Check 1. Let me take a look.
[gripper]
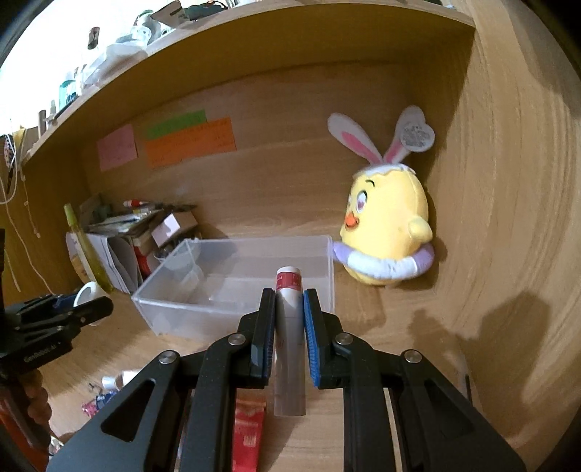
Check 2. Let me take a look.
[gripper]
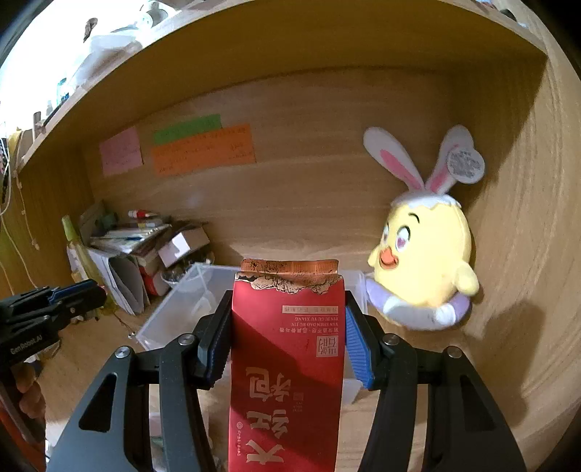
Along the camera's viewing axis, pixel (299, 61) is 8.5 inches out.
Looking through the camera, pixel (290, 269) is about 4.5 inches away.
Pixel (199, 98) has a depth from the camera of 11.5 inches.
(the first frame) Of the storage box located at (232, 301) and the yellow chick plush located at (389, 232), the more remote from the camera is the storage box.
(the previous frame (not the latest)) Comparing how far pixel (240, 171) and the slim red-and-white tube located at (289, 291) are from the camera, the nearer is the slim red-and-white tube located at (289, 291).
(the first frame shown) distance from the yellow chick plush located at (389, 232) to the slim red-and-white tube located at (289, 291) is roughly 7.5 inches
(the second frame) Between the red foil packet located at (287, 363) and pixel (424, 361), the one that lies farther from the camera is the red foil packet located at (287, 363).
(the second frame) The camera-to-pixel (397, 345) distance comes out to 2.8 inches.
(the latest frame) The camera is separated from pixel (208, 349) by 2.8 inches.
